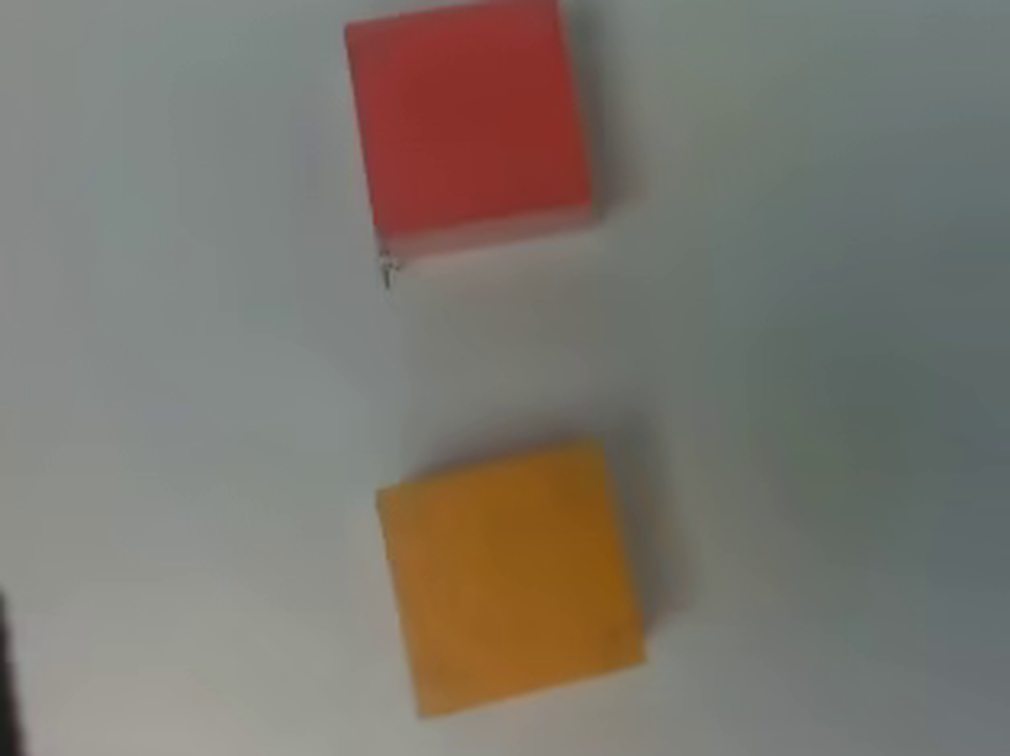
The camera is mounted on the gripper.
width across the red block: 41mm
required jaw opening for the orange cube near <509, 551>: 40mm
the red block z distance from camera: 367mm
